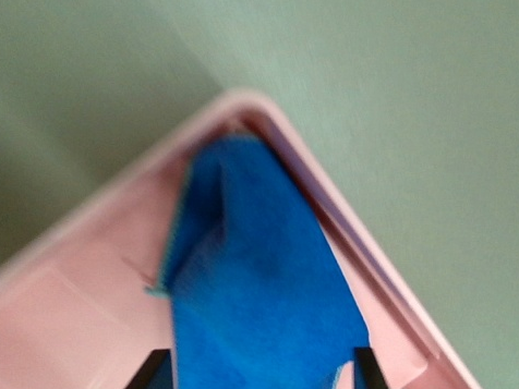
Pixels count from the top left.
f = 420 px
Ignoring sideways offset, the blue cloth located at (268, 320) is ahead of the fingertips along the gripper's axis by 3in.
